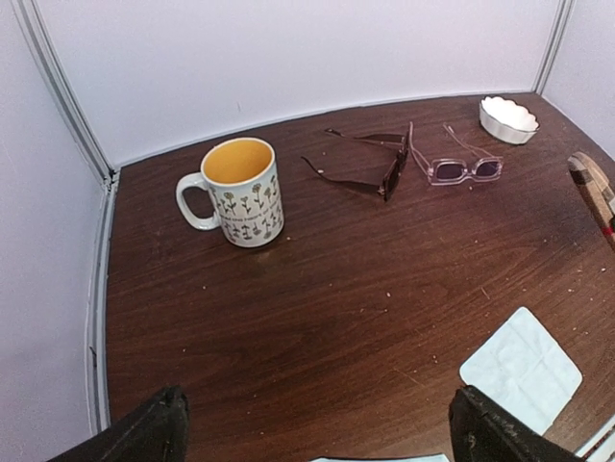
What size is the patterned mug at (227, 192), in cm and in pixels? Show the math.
Real span ≈ 13.0 cm
Opposite edges: (220, 144), (235, 243)
Span in pixels = √((235 − 220)² + (243 − 144)²) = 100 px
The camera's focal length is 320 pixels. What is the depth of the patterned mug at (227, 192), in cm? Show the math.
Depth = focal length × real span / span in pixels = 320 × 13.0 / 100 = 41.6 cm
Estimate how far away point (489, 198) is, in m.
0.476
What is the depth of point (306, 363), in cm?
33.5
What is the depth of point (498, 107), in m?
0.610
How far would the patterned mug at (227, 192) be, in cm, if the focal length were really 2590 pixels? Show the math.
Depth = focal length × real span / span in pixels = 2590 × 13.0 / 100 = 336.7 cm
